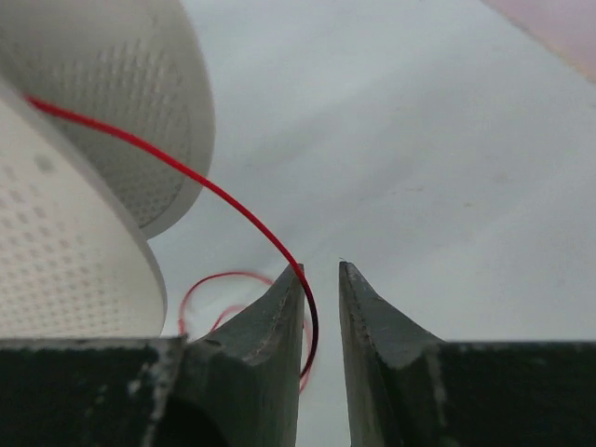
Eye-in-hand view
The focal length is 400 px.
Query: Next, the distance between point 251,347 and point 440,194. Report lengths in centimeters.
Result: Around 34.0 centimeters.
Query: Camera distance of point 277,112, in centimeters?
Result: Close to 42.5 centimeters.
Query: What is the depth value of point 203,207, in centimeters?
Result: The depth is 37.2 centimeters.
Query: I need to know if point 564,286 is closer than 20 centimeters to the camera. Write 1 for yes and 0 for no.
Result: 0
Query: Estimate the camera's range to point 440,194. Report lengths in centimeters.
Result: It's roughly 37.7 centimeters from the lens.
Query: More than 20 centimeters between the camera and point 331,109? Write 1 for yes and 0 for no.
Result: 1
